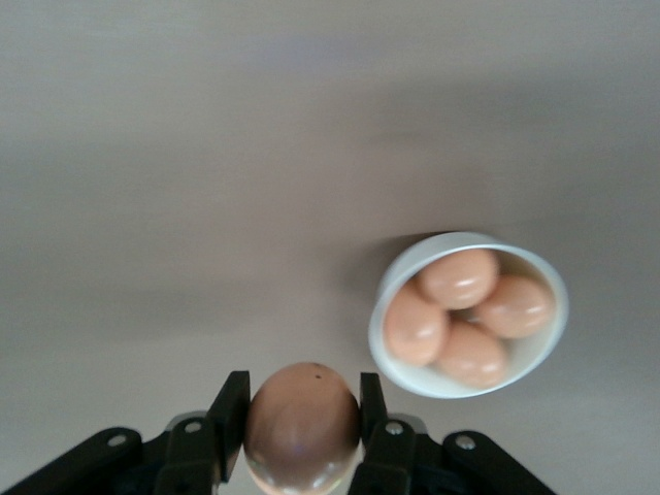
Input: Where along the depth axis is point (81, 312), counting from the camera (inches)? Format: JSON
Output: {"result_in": 11.5}
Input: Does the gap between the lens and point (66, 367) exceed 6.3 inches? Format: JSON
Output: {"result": true}
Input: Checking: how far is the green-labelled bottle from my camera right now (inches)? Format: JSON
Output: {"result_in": null}
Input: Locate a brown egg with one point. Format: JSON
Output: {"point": [303, 427]}
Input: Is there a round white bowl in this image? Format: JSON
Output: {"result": true}
